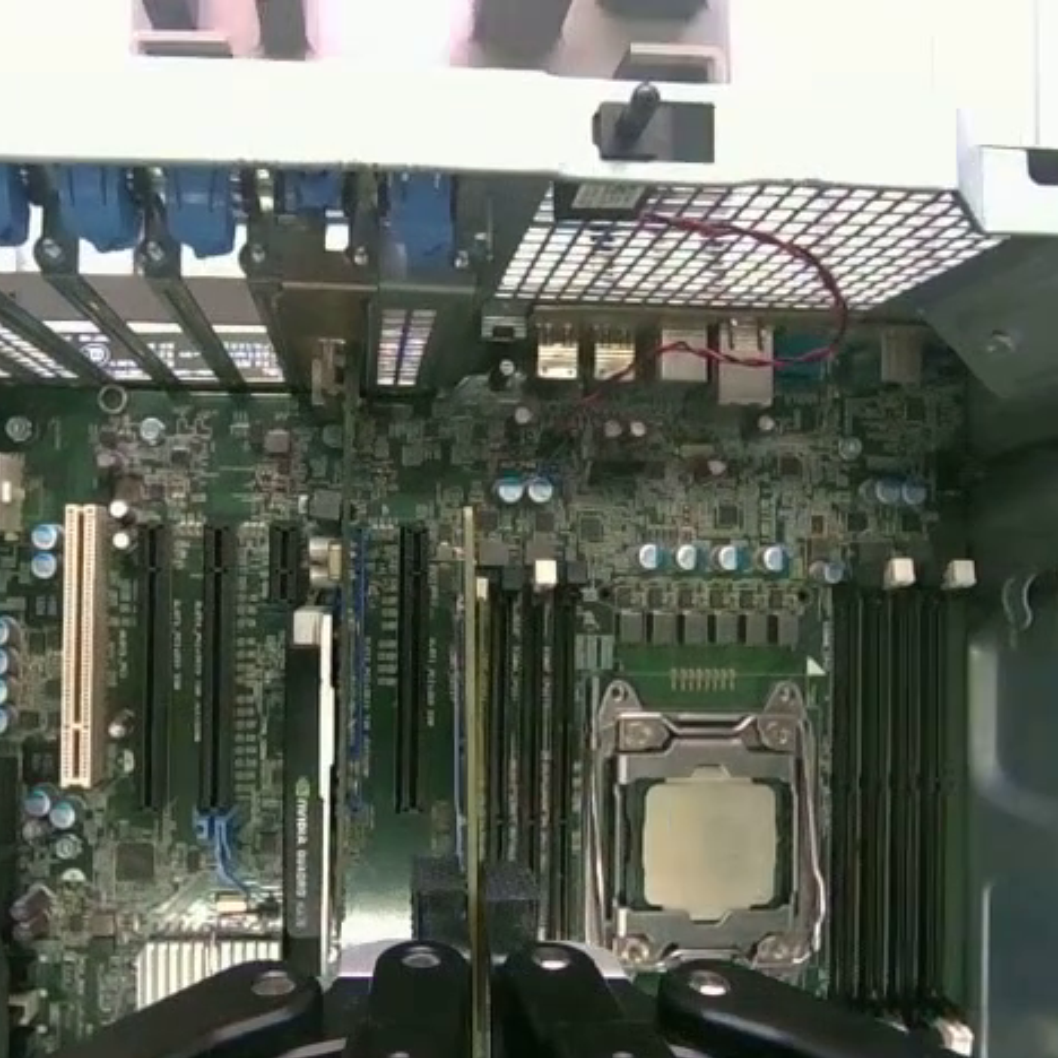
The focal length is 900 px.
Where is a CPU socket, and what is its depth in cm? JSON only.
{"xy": [708, 857], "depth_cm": 28.4}
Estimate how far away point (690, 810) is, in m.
0.285
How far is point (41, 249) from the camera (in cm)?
17.6
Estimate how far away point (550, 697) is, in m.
0.289
